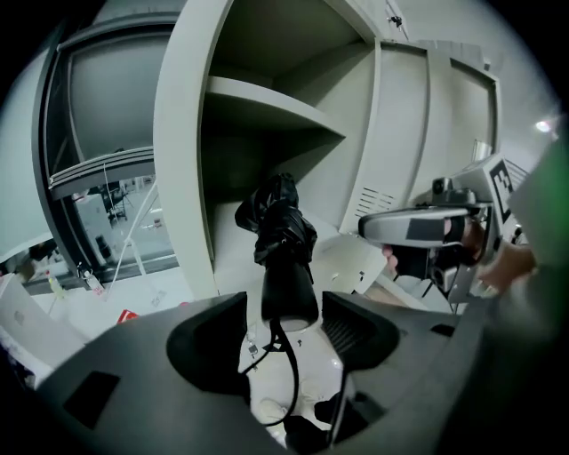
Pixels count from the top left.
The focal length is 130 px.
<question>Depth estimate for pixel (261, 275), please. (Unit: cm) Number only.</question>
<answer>18.5</answer>
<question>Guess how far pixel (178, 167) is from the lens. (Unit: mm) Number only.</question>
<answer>74</answer>
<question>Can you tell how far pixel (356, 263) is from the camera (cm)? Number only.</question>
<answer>49.0</answer>
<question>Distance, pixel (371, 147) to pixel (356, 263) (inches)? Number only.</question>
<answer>17.1</answer>
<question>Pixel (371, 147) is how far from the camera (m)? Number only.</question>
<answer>0.197</answer>
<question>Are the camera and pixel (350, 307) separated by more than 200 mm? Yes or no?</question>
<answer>no</answer>
